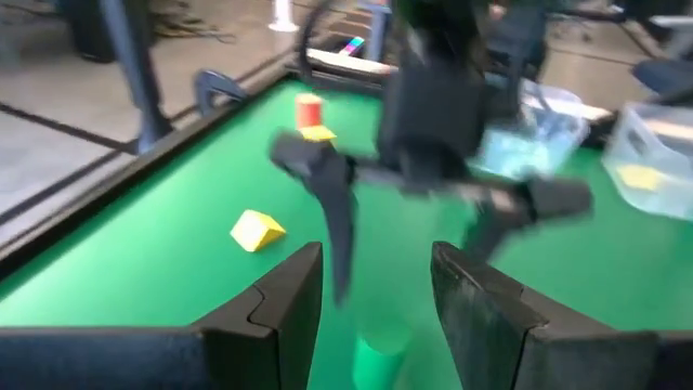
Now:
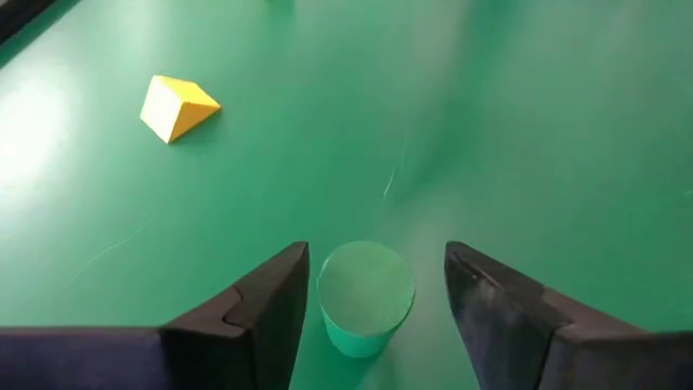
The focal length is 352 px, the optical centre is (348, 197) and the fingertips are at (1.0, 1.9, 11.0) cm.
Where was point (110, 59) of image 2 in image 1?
[215, 196]
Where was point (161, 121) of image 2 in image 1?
[248, 238]
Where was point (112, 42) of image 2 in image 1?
[217, 186]
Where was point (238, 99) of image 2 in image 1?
[299, 229]
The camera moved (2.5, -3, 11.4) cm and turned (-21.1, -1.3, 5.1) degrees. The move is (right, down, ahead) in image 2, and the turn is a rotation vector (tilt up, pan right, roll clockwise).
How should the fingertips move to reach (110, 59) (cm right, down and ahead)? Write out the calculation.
Match in image 1: (215, 196)
Lens distortion: small
With the camera's turn undone = (215, 196) rotated by (21.1, 1.3, -5.1) degrees = (210, 74)
Disparity in x = 210 - 110 = 100 px
Pixels from centre = 210 - 348 = -138 px
Depth = (focal length * move right - pixels from centre * move ahead) / disparity = (352 * 2.5 - (-138) * 11.4) / 100 = (880 - (-1573.2)) / 100 = 2453.2 / 100 = 24.5 cm
Right of the camera ~ -16.8 cm
Down from the camera ~ -9.8 cm
From the fingertips = (right, down, depth) - fingertips = (-16.8, -9.8, 24.5) - (1.0, 1.9, 11.0) = (-17.8, -11.7, 13.5) cm
Would the fingertips close on that exact spot? no
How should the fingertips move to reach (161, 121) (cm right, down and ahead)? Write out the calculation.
Match in image 1: (248, 238)
Lens distortion: small
With the camera's turn undone = (248, 238) rotated by (21.1, 1.3, -5.1) degrees = (253, 115)
Disparity in x = 253 - 161 = 92 px
Pixels from centre = 253 - 348 = -95 px
Depth = (focal length * move right - pixels from centre * move ahead) / disparity = (352 * 2.5 - (-95) * 11.4) / 92 = (880 - (-1083)) / 92 = 1963 / 92 = 21.3 cm
Right of the camera = (x - centre x) * depth / focal length = (161 - 348) * 21.3 / 352 = -11.3 cm
Down from the camera = (y - centre y) * depth / focal length = (121 - 197) * 21.3 / 352 = -4.6 cm
From the fingertips = (right, down, depth) - fingertips = (-11.3, -4.6, 21.3) - (1.0, 1.9, 11.0) = (-12.3, -6.5, 10.3) cm
Would the fingertips close on that exact spot? no
